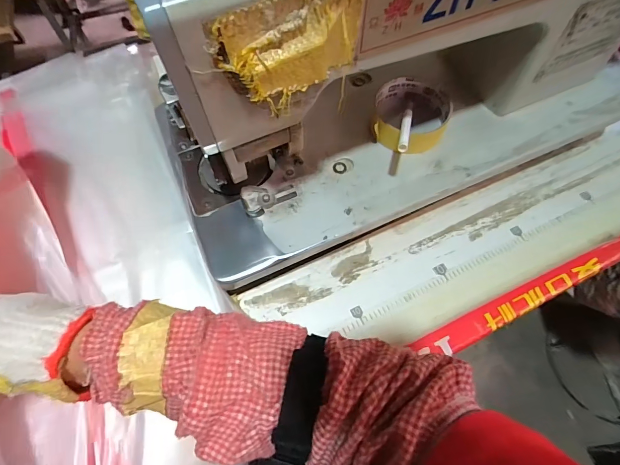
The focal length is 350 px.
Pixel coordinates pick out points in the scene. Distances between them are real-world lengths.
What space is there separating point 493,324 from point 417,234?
116mm

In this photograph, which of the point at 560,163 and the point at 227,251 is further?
the point at 560,163

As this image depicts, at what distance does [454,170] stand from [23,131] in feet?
1.558

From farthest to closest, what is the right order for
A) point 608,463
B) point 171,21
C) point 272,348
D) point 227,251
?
point 608,463 → point 227,251 → point 272,348 → point 171,21

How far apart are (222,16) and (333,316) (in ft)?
0.881

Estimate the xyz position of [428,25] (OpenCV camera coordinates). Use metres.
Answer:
(0.081, -0.142, 0.243)

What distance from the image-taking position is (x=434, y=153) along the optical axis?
36.9 cm

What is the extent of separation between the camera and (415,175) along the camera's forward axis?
0.361 m

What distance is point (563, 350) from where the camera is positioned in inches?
41.08

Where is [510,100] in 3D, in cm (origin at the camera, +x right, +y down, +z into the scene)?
(21.2, -14.0, 37.4)

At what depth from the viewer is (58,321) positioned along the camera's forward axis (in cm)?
22.1

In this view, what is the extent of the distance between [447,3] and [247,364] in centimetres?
26.6

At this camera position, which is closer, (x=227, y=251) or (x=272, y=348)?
(x=272, y=348)

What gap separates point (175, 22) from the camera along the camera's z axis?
0.577ft

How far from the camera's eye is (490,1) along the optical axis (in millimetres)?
249

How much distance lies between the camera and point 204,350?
0.714ft

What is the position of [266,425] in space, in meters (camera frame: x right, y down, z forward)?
(-0.026, 0.115, 0.211)

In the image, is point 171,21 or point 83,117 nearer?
point 171,21

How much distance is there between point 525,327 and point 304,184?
1040 mm

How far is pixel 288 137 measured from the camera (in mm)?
303

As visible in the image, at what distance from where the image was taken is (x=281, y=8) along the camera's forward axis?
0.629 ft

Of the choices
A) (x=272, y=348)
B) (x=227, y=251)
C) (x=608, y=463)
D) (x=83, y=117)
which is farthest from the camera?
(x=608, y=463)

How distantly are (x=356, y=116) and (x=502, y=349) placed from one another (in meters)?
0.994
